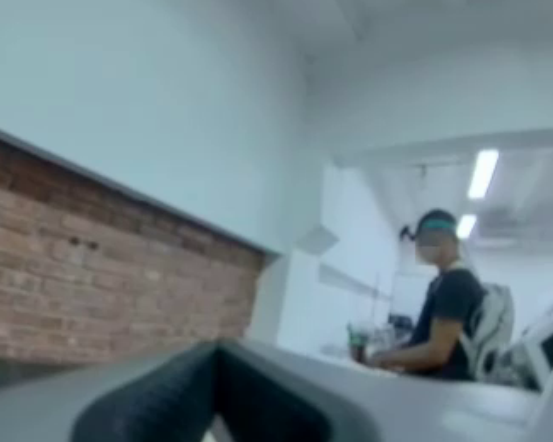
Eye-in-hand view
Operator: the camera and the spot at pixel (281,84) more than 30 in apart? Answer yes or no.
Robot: Yes
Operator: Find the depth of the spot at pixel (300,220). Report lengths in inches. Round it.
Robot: 60 in
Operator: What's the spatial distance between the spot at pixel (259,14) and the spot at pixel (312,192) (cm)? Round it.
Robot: 122 cm
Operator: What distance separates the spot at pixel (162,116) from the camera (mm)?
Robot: 838 mm
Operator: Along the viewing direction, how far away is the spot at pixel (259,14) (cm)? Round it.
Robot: 143 cm
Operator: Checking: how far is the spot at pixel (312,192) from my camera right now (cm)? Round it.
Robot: 153 cm
